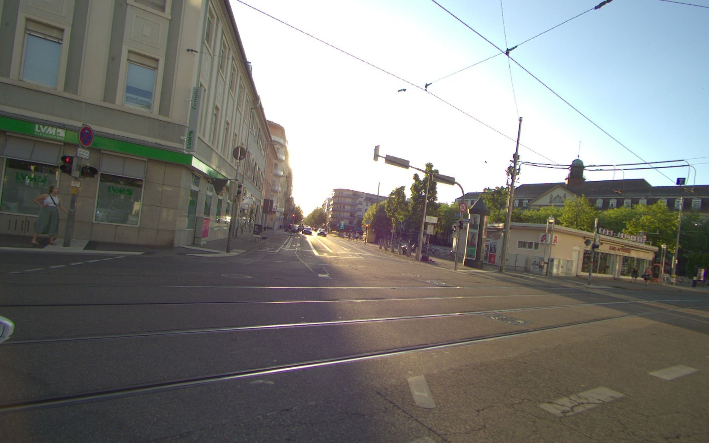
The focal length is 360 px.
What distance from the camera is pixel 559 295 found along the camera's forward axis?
15.2 meters

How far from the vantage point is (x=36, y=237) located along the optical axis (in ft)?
36.1

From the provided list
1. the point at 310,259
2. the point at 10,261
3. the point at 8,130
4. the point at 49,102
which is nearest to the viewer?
the point at 10,261

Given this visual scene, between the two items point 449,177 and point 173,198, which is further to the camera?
point 449,177

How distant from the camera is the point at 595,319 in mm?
10213

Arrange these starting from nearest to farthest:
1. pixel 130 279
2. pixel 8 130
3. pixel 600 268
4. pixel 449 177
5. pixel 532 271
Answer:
1. pixel 130 279
2. pixel 8 130
3. pixel 449 177
4. pixel 532 271
5. pixel 600 268

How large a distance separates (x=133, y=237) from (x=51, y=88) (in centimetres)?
562

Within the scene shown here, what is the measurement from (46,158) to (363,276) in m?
11.4

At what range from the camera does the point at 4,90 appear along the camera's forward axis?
1188cm

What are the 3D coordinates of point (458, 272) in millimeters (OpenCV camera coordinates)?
(6426, 2470, 22799)

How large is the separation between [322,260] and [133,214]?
891 centimetres

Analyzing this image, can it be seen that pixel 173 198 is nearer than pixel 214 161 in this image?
Yes

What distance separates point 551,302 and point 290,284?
29.4 feet

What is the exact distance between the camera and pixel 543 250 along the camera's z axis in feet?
99.8

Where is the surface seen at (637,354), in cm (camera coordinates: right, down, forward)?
(503, 212, 651)

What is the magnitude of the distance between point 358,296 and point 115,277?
5423 mm

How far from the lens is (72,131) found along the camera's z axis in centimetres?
1286

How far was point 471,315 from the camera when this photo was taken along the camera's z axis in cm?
851

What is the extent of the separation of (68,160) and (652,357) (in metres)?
15.5

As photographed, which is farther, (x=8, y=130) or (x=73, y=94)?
(x=73, y=94)

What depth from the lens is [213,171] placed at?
17944 millimetres

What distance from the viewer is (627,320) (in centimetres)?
1073

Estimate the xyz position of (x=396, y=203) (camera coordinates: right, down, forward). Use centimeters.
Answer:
(450, -302, 4106)
